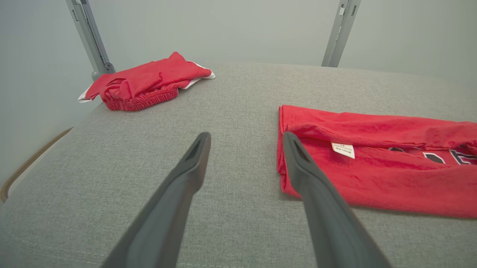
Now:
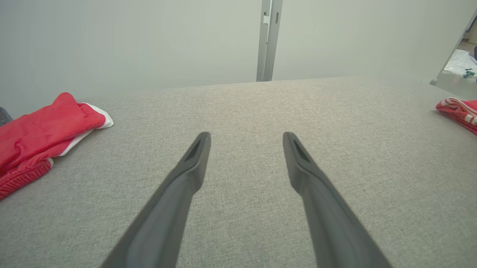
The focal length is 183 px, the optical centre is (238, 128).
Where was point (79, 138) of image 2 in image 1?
[195, 81]
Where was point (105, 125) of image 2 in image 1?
[209, 76]
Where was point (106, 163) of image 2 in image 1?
[215, 99]
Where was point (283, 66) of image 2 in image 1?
[351, 59]
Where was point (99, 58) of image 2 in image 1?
[189, 33]
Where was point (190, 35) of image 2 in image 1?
[267, 20]
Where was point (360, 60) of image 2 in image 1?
[438, 64]
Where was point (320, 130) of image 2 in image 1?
[388, 106]
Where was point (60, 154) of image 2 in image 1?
[184, 87]
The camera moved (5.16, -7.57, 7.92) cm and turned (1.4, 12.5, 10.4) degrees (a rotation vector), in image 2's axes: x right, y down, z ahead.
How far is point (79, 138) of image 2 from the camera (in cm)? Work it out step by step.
Match in image 1: (195, 81)
Lens distortion: too large to triangulate
Depth by eye ≈ 25.8 cm
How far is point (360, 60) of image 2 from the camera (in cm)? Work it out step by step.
Match in image 1: (438, 64)
Lens distortion: too large to triangulate
Depth by eye ≈ 84.9 cm
